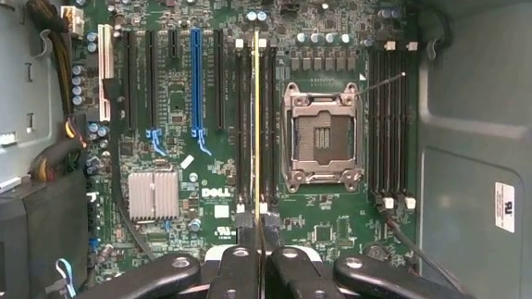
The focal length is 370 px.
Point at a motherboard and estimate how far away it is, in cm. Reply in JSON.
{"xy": [339, 233], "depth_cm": 34.7}
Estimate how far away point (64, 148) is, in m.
0.276
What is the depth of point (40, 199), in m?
0.241
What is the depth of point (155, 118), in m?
0.331
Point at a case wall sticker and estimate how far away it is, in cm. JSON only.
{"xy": [504, 207], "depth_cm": 24.0}
